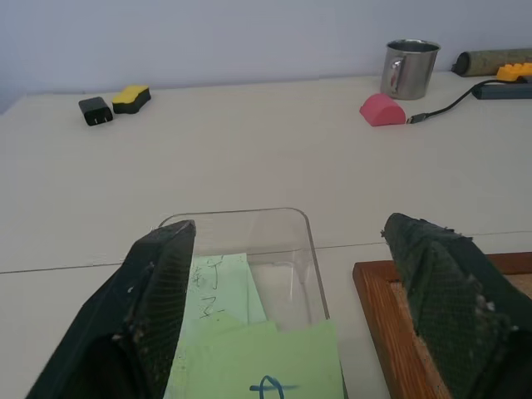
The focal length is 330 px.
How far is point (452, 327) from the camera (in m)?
0.069
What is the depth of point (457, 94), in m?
0.533
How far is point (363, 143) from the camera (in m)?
0.410
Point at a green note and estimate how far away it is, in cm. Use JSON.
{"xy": [264, 373], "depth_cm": 17.8}
